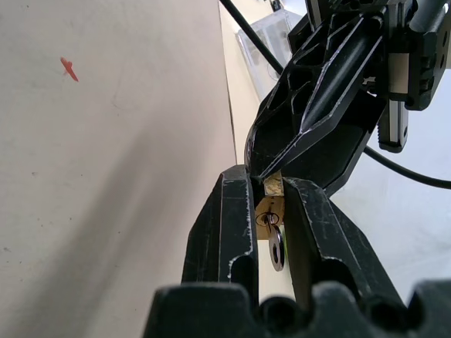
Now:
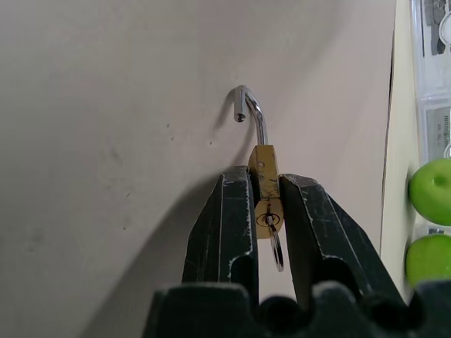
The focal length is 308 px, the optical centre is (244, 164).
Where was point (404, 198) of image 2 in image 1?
hidden
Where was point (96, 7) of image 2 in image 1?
out of view
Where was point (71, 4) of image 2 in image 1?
out of view
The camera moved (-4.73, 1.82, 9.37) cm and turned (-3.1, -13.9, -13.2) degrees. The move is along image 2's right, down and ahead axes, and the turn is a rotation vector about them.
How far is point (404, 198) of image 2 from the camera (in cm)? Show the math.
Same point in image 1: hidden, so can't triangulate
Estimated depth ~ 32.3 cm
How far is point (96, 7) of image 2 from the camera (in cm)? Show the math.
Same point in image 1: out of view, so can't triangulate
Estimated depth ~ 6.8 cm
